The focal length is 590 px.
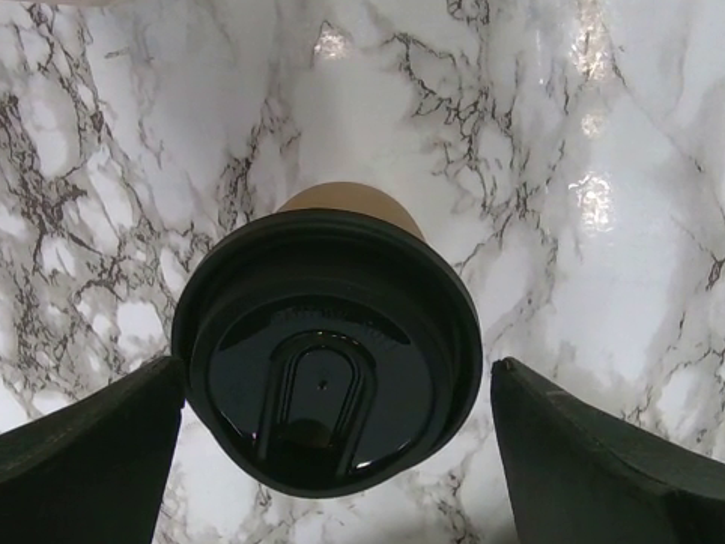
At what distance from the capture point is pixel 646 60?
22.1 centimetres

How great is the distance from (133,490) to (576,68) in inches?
8.06

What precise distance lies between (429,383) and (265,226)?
0.056 metres

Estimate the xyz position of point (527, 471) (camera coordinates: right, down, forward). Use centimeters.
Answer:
(3.4, 4.1, 12.0)

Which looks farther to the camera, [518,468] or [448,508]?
[448,508]

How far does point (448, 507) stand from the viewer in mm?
311

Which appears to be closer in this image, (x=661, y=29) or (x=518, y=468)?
(x=518, y=468)

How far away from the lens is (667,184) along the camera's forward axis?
239 millimetres

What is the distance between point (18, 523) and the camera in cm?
7.7

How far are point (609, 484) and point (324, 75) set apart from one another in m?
0.187

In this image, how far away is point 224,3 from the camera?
8.59 inches

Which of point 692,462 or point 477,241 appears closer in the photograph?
point 692,462

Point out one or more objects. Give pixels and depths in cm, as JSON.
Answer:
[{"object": "coffee cup", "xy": [327, 343], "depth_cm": 14.2}]

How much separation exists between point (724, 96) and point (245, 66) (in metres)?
0.182

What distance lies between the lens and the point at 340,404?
150 mm

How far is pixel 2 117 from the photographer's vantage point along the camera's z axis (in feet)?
0.776

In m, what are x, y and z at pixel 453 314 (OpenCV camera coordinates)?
(0.023, 0.011, 0.149)

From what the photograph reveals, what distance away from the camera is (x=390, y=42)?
222mm
